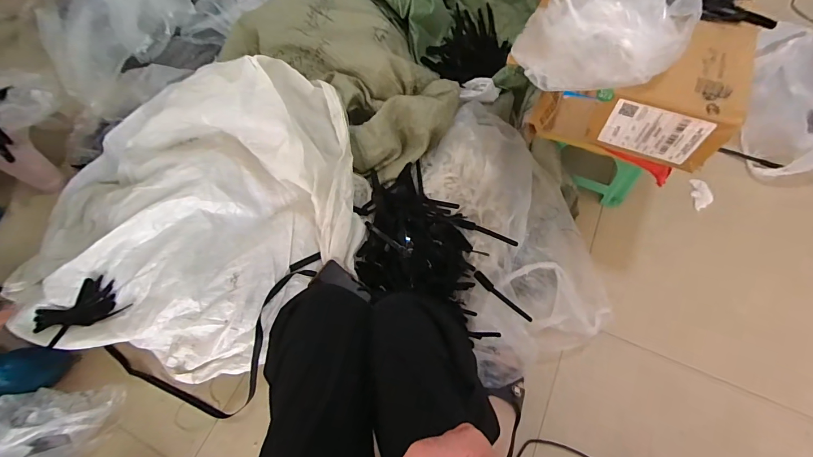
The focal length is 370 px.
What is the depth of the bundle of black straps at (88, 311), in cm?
73.5
